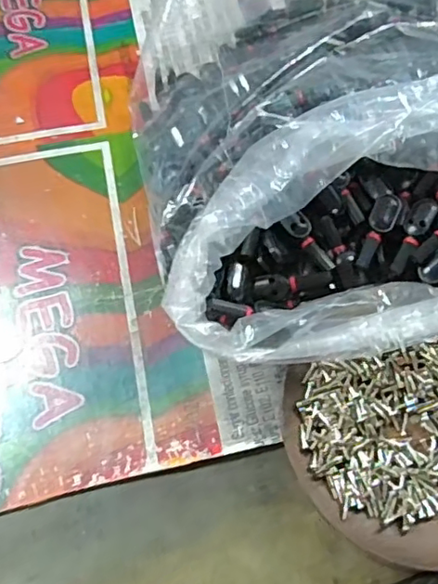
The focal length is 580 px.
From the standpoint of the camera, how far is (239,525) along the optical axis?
9.74 inches

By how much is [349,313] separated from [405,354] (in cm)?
3.1

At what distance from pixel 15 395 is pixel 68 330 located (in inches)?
1.38

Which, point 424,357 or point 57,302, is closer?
point 424,357

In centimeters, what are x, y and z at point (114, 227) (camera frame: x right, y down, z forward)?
(-5.3, -3.5, 30.7)

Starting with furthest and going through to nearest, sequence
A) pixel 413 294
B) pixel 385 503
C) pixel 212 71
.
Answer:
pixel 212 71, pixel 413 294, pixel 385 503

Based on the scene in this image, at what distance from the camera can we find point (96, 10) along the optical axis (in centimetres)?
37.3

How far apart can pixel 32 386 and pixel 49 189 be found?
105 mm

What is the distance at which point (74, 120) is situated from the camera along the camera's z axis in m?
0.336

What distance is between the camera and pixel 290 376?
0.834 feet

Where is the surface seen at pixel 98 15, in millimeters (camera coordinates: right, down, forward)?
(-78, -181, 371)

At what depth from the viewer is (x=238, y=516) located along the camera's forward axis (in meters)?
0.249

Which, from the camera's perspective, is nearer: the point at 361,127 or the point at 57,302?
the point at 361,127

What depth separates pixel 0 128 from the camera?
1.098ft

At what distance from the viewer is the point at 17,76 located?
352 millimetres

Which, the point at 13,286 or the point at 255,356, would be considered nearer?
the point at 255,356

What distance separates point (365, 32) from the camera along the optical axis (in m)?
0.326

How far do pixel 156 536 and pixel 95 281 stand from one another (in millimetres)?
119

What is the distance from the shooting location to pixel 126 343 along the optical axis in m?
0.280

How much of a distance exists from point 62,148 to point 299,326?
6.74 inches

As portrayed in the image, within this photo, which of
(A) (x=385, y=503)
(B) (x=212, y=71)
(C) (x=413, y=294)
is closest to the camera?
(A) (x=385, y=503)

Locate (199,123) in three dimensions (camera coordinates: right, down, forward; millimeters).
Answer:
(-9, -89, 298)
